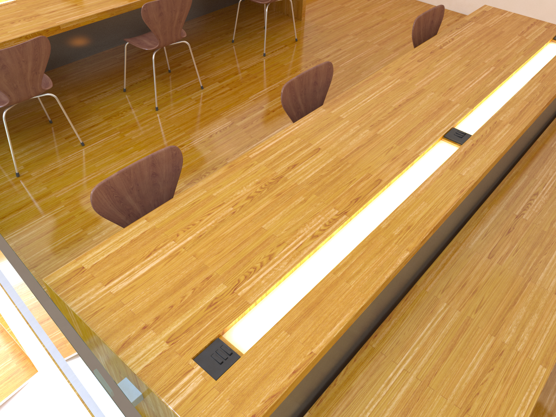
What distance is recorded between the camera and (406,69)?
2492mm

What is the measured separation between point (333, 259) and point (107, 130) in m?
2.08

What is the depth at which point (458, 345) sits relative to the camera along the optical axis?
65.5 inches

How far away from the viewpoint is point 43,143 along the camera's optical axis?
2.93 metres

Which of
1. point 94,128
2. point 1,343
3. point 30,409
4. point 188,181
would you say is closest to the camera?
point 188,181

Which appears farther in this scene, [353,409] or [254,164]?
[254,164]

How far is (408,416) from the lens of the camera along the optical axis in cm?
147

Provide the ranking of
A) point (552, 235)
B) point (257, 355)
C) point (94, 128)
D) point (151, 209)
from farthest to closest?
point (94, 128)
point (552, 235)
point (151, 209)
point (257, 355)

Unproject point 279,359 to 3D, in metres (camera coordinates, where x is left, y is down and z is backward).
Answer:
(0.00, 0.39, -1.26)

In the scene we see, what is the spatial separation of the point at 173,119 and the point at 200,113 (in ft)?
0.62

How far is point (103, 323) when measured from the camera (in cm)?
132

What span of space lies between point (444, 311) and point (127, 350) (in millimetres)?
1121

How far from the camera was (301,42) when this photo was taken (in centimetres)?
412

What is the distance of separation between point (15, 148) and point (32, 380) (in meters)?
3.18

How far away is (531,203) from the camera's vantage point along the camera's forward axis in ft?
7.31

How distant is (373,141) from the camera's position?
2.00m

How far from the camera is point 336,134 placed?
2.03m

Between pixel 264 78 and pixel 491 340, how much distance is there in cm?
257

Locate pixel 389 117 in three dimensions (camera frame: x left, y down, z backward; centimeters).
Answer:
(-50, -41, -215)

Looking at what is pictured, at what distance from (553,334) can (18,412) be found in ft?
39.6

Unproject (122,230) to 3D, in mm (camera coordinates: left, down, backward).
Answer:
(510, 72, -1578)

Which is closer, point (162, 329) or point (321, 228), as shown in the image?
point (162, 329)

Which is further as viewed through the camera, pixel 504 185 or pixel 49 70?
pixel 49 70
